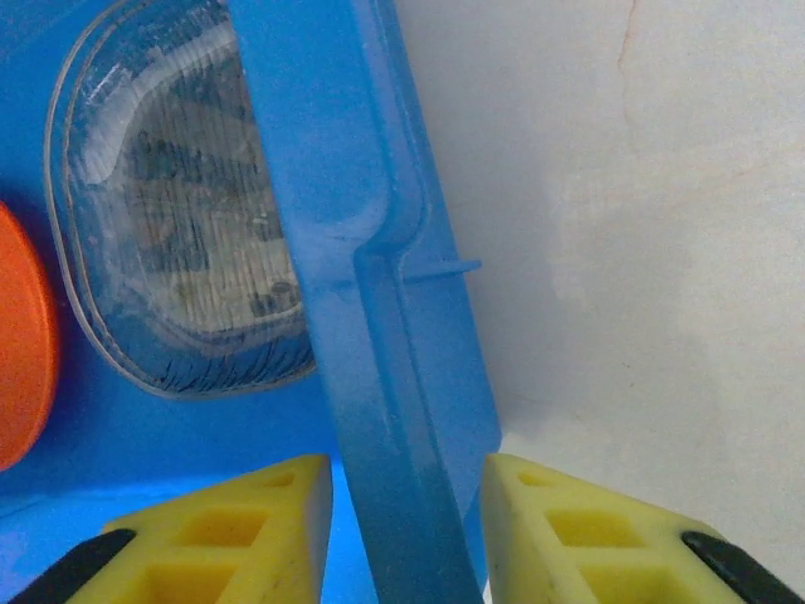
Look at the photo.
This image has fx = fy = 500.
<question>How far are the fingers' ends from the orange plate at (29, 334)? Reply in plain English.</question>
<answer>0.231 m away.</answer>
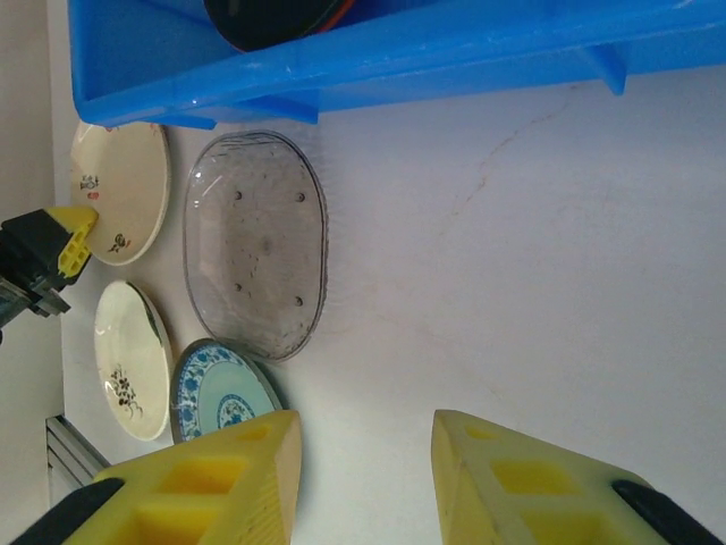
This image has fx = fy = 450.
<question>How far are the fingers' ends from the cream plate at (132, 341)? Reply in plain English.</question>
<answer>0.413 m away.</answer>
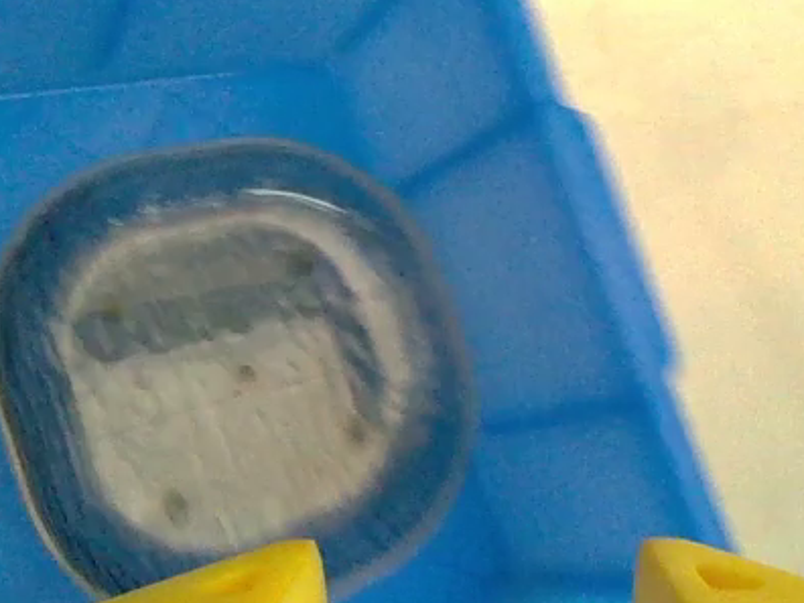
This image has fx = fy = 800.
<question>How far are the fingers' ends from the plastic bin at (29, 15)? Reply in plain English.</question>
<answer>0.192 m away.</answer>
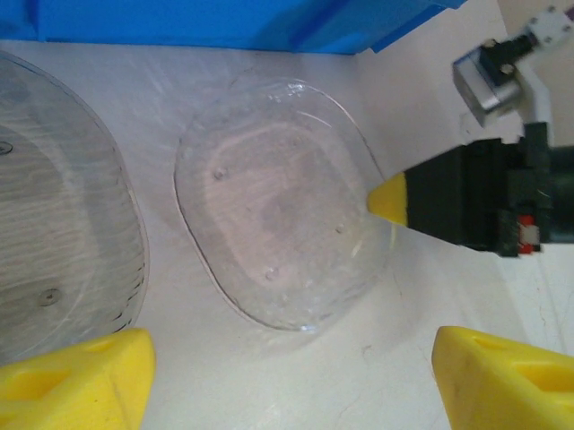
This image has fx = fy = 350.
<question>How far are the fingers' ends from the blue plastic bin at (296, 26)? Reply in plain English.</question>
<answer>0.201 m away.</answer>
